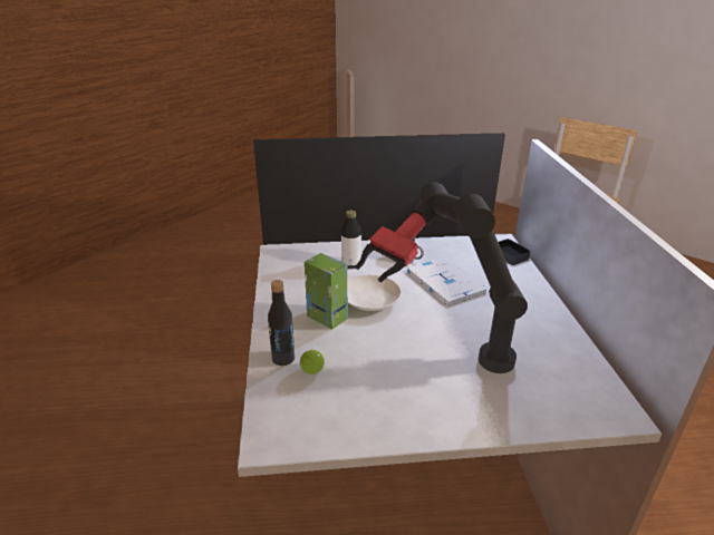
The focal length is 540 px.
(1) What is the distance between the camera and the bowl seen at x=372, y=292?
A) 0.9 m
B) 1.6 m
C) 3.1 m
Solution: B
(2) how far away is the bottle seen at x=350, y=240 from the camera in this shot
A) 2.7 m
B) 1.1 m
C) 1.7 m
Solution: C
(3) What depth would a depth sensor at the camera report for the book seen at x=446, y=281?
A) 1.7 m
B) 2.5 m
Solution: A
(4) Measure the spot at pixel x=83, y=506 to the box seen at x=326, y=290, straight line.
A) 1.3 m
B) 2.8 m
Solution: A
(5) Please report the distance between the lens and the spot at pixel x=219, y=402.
A) 1.1 m
B) 2.3 m
Solution: B
(6) I'd like the distance from the camera to the box seen at x=326, y=290.
A) 2.6 m
B) 1.4 m
Solution: B
(7) Estimate the camera's range to the spot at pixel x=366, y=282.
A) 1.7 m
B) 3.1 m
Solution: A
